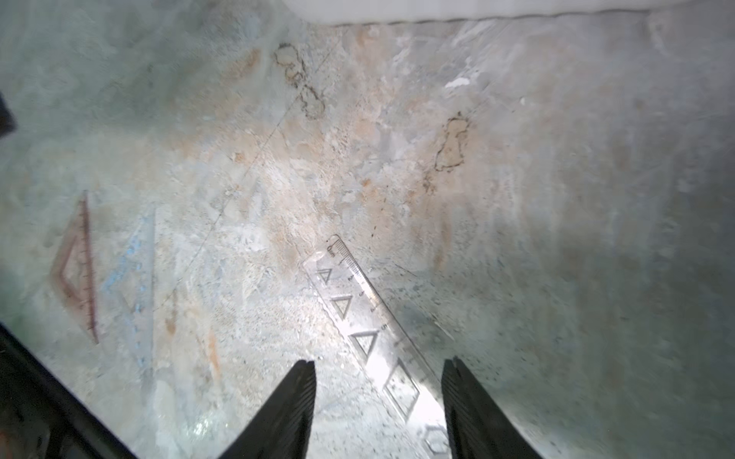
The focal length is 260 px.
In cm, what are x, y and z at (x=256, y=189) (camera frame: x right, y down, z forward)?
(-7.4, -2.2, 16.1)

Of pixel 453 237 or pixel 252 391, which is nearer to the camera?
pixel 453 237

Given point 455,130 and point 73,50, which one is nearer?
point 455,130

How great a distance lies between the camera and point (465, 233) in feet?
0.41

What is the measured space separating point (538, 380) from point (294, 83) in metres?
0.19

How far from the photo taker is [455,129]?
129mm

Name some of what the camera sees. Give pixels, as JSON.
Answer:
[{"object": "clear ruler", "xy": [369, 314]}]

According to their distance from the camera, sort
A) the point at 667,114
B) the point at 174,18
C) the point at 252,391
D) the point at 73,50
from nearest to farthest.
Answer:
1. the point at 667,114
2. the point at 252,391
3. the point at 174,18
4. the point at 73,50

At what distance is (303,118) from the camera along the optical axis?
0.15 metres

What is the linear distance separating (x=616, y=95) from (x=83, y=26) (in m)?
0.38

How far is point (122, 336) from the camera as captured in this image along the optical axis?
19.7 cm

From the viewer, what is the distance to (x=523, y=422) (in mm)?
117

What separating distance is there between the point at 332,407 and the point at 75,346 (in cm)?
23.7

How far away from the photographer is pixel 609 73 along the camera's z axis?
4.40 inches

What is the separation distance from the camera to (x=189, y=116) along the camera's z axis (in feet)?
0.59

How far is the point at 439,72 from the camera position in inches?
5.21

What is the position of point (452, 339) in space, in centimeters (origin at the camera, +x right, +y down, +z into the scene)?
(3.9, 5.2, 12.7)

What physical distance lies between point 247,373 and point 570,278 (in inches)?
7.19
